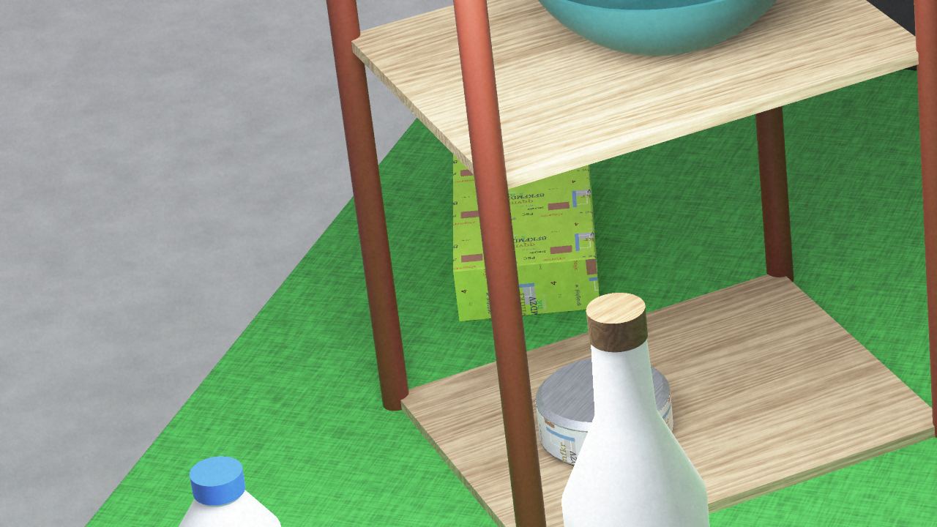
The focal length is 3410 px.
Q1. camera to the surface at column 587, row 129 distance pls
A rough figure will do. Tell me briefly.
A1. It's 196 cm away.

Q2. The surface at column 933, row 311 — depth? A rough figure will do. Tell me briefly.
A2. Roughly 209 cm.

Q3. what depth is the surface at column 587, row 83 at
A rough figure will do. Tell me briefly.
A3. I'd say 201 cm.

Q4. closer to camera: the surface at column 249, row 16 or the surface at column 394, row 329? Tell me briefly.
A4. The surface at column 394, row 329 is nearer the lens.

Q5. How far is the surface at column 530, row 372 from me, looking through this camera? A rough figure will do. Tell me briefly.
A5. Close to 224 cm.

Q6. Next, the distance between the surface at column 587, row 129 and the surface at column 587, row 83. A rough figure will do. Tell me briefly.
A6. Just about 6 cm.

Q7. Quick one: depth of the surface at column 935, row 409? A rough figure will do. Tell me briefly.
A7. Depth: 212 cm.

